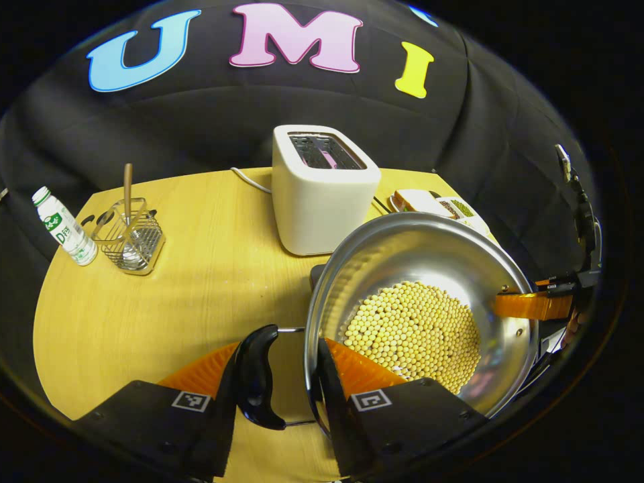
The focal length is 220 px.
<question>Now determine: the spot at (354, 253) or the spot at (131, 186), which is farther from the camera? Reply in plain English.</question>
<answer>The spot at (131, 186) is more distant.</answer>
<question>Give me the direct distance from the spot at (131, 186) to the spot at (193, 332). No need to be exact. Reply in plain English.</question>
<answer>Around 52 centimetres, point to point.</answer>
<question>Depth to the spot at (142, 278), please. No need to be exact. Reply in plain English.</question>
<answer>Maybe 26 centimetres.</answer>
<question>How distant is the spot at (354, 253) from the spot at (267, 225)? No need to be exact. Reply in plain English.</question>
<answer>About 26 centimetres, straight-line.</answer>
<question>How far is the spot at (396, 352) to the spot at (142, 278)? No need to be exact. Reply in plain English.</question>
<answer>Estimated: 38 centimetres.</answer>
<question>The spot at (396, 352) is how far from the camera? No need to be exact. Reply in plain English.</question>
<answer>The camera is 17 centimetres from the spot at (396, 352).</answer>
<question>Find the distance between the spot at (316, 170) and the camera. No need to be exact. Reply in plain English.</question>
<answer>Around 24 centimetres.</answer>
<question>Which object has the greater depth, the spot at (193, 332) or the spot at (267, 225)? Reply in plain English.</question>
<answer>The spot at (267, 225) lies farther out.</answer>
